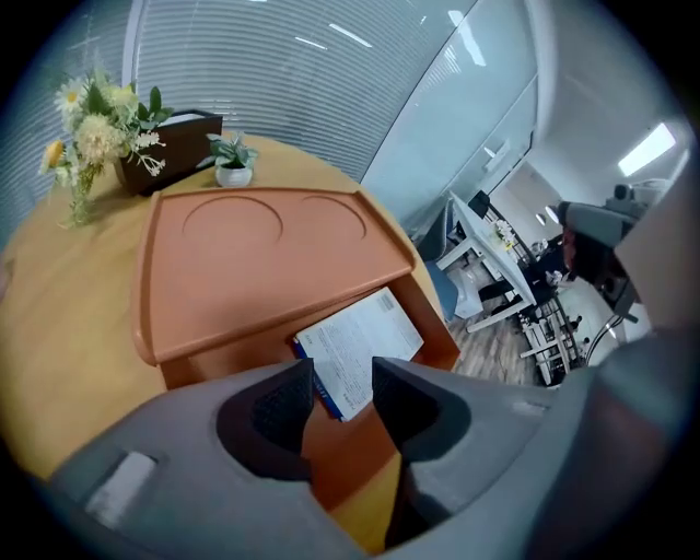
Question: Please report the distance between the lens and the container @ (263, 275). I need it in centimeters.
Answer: The container @ (263, 275) appears at a camera distance of 11.1 cm.

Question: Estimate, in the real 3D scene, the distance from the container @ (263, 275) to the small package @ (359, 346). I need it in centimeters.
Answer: The distance of the container @ (263, 275) from the small package @ (359, 346) is about 10.3 cm.

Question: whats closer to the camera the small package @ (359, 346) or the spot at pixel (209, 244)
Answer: Looking at the small package @ (359, 346) and the spot at pixel (209, 244), the camera sits closer to the spot at pixel (209, 244).

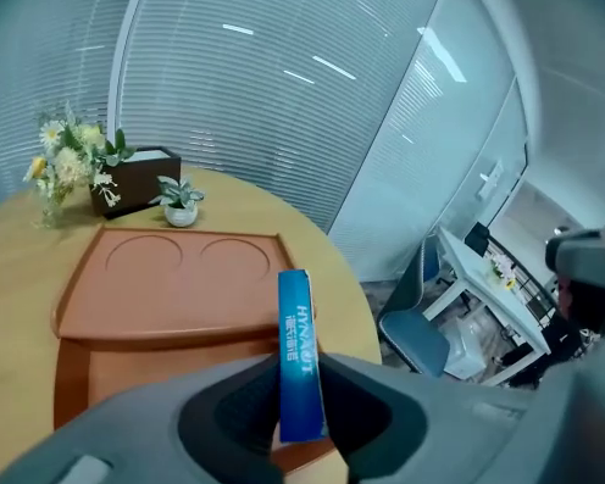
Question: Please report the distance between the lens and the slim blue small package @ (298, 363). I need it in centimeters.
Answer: The slim blue small package @ (298, 363) appears at a camera distance of 9.0 cm.

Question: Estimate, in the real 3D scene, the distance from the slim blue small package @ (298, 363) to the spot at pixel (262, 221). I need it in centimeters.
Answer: The distance of the slim blue small package @ (298, 363) from the spot at pixel (262, 221) is about 39.8 cm.

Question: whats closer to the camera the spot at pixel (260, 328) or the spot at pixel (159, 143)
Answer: Looking at the spot at pixel (260, 328) and the spot at pixel (159, 143), the camera sits closer to the spot at pixel (260, 328).

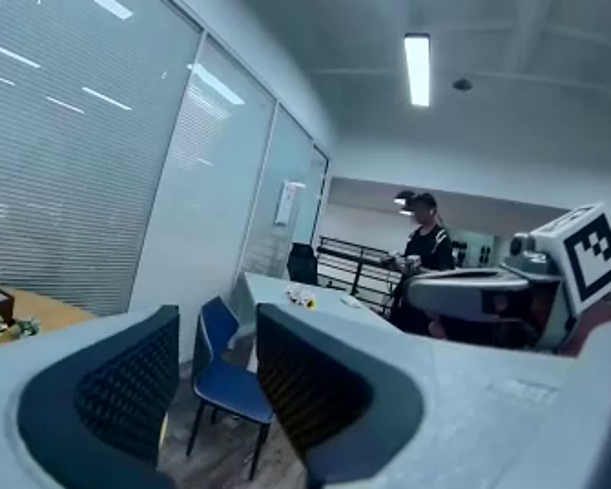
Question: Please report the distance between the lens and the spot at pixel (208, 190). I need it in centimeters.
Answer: The spot at pixel (208, 190) appears at a camera distance of 184.3 cm.

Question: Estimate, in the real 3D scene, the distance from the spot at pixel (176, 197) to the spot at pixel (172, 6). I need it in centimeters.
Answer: The distance of the spot at pixel (176, 197) from the spot at pixel (172, 6) is about 117.6 cm.

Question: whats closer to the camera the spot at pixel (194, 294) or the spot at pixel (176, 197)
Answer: Looking at the spot at pixel (194, 294) and the spot at pixel (176, 197), the camera sits closer to the spot at pixel (176, 197).

